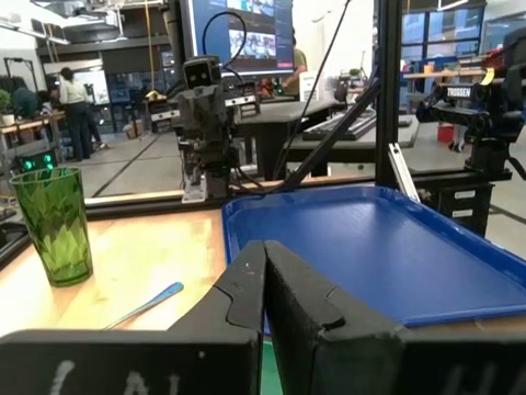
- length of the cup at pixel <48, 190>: 0.168 metres.
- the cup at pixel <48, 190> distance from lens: 0.464 metres.
